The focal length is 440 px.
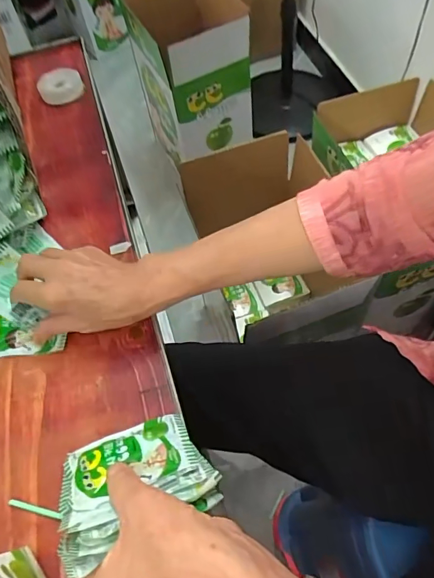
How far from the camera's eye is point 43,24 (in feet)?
7.988

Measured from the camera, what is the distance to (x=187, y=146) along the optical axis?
122.0 cm

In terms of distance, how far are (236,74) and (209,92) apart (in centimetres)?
8.1

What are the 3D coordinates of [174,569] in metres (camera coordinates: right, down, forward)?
(-0.025, 0.163, 0.255)

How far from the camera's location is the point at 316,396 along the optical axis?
17.29 inches

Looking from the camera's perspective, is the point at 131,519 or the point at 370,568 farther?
the point at 370,568

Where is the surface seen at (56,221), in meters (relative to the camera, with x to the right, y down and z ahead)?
(-0.196, -0.083, 0.539)

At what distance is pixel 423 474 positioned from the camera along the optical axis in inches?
15.73

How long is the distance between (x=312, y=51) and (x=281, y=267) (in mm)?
1493

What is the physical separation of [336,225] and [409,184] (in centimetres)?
6.8

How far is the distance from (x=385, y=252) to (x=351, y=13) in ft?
3.300

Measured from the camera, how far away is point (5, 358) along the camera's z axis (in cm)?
43.9

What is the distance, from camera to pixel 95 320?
407 millimetres

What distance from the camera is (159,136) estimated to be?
57.07 inches

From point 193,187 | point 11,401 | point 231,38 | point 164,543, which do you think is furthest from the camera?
point 231,38

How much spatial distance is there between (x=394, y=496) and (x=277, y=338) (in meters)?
0.317

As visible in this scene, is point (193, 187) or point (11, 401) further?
point (193, 187)

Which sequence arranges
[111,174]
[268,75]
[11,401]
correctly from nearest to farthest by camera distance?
[11,401]
[111,174]
[268,75]

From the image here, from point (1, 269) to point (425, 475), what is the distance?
18.30 inches

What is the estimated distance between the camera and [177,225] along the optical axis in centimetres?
139.2

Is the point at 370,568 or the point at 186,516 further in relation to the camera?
the point at 370,568

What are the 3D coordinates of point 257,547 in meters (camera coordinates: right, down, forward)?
(0.025, 0.159, 0.270)

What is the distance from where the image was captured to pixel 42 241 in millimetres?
512
